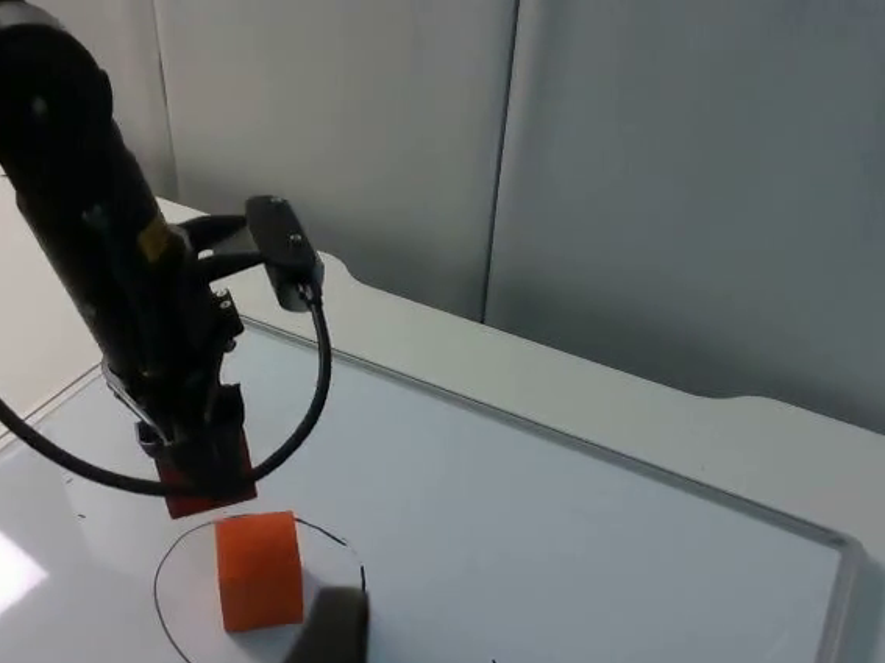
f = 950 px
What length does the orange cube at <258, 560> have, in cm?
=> 7 cm
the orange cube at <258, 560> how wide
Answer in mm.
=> 47 mm
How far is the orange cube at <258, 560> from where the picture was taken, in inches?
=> 22 in
